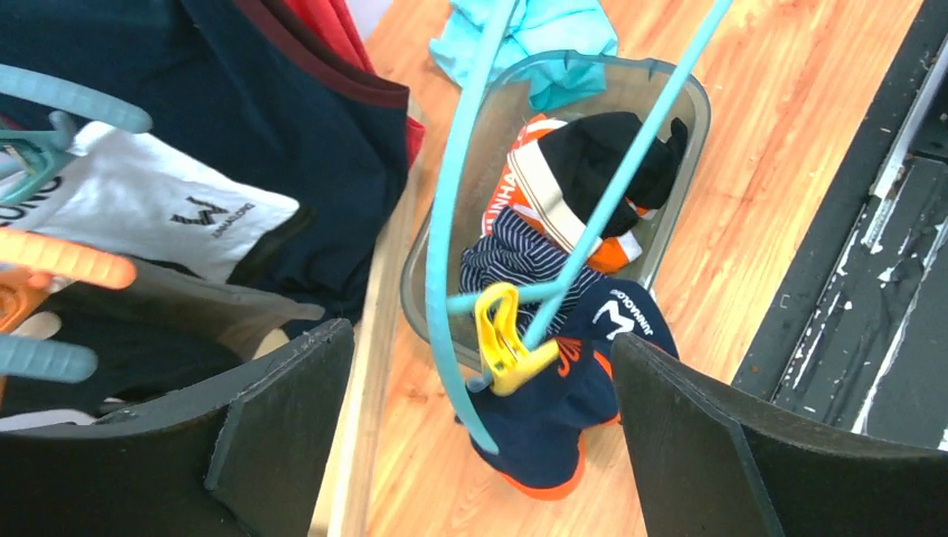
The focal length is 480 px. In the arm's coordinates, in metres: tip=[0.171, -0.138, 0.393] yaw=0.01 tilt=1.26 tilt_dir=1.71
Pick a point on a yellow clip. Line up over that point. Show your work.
Yellow clip: at (514, 364)
Going straight down, the gripper lands at: (521, 359)
Gap right in the picture ≈ -0.003 m
Gap up in the picture ≈ -0.002 m
Picture right, in the arm's axes = (cos(yaw), sin(yaw)) = (cos(0.01), sin(0.01)) = (1.000, 0.010)
Picture up, in the arm's axes = (-sin(yaw), cos(yaw)) = (-0.010, 1.000)
Move = gap right × picture right + gap up × picture up = -0.003 × (1.000, 0.010) + (-0.002) × (-0.010, 1.000) = (-0.003, -0.002) m
New position = tip + move = (0.171, -0.138) + (-0.003, -0.002) = (0.168, -0.140) m
Distance to move = √((-0.003)² + (-0.002)²) = 0.004 m
Lined up before moving (within 0.02 m)? 0.004 < 0.02, so yes
